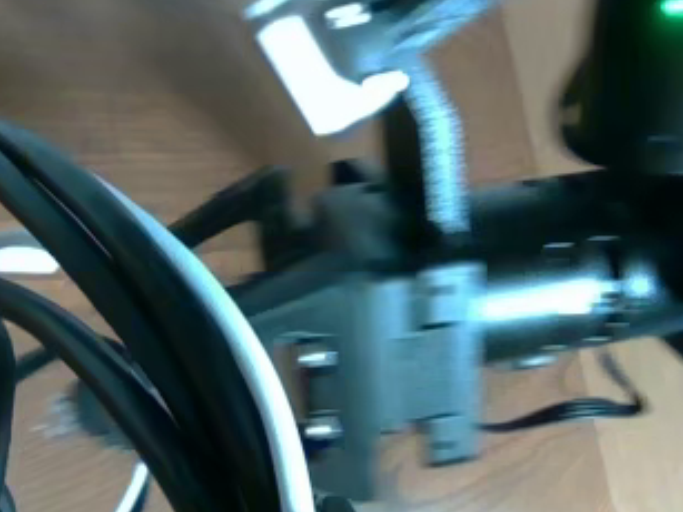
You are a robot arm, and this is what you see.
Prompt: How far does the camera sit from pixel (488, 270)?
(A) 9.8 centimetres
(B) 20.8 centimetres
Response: B

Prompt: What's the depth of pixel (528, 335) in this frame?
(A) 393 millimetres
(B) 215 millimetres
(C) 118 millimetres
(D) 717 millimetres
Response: B

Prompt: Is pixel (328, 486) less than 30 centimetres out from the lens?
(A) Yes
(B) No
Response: A

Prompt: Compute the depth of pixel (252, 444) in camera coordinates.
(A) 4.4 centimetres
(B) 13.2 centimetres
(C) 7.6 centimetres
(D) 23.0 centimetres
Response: C

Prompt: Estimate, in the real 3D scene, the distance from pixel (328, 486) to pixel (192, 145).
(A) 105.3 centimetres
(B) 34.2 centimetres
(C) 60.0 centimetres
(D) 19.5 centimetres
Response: B

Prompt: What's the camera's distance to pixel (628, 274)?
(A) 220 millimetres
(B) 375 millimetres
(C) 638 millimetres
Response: A

